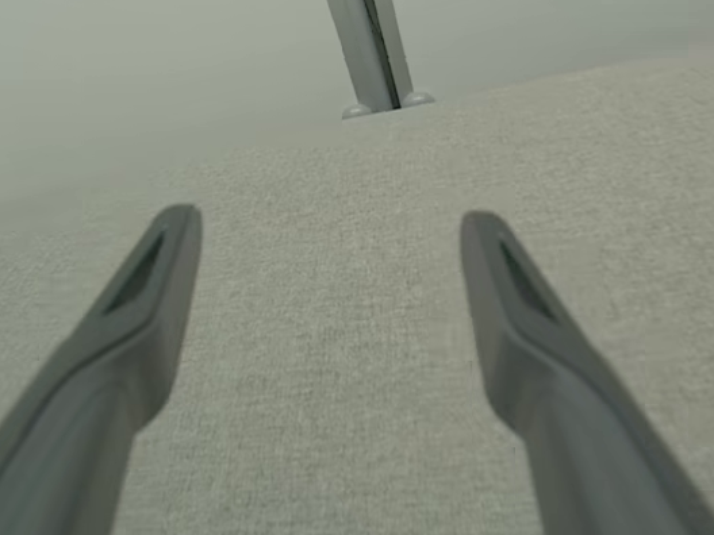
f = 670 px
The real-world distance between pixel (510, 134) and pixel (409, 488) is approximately 21.2cm.
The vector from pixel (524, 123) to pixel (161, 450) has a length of 24.7cm.
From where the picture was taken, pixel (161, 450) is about 23.6cm away.
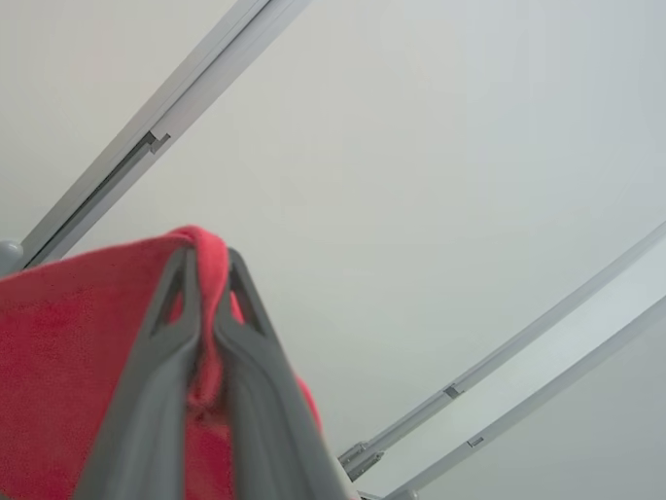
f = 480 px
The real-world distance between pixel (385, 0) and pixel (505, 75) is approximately 26.2cm.
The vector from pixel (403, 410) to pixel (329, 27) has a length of 99.1cm.
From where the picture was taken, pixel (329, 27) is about 63.9cm away.
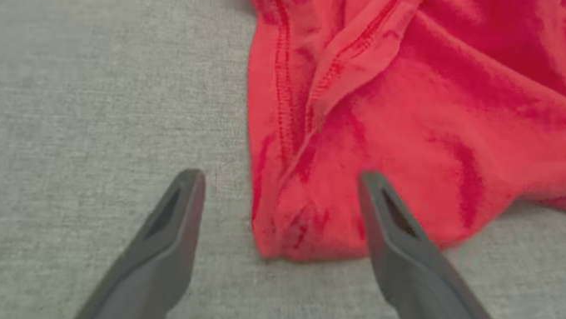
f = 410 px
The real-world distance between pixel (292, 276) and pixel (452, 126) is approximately 8.7cm.
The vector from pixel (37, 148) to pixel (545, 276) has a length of 17.2cm.
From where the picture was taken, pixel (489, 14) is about 19.4cm away.
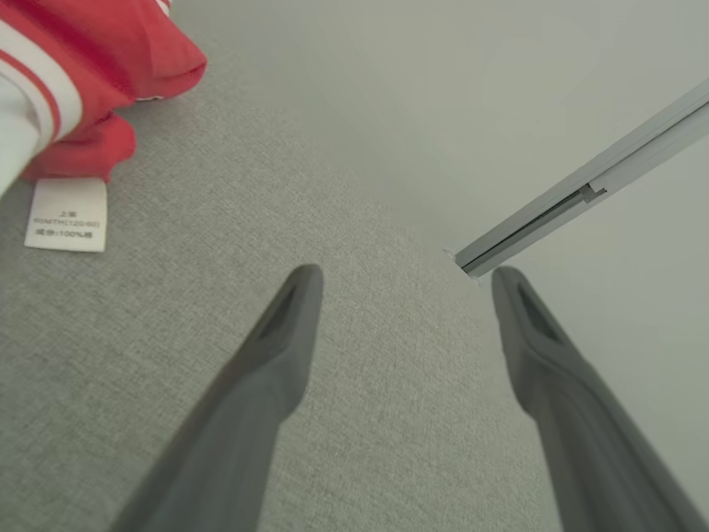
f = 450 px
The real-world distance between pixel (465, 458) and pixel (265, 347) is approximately 23.7cm.
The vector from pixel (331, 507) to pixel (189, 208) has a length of 16.0cm.
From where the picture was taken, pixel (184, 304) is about 21.4cm away.
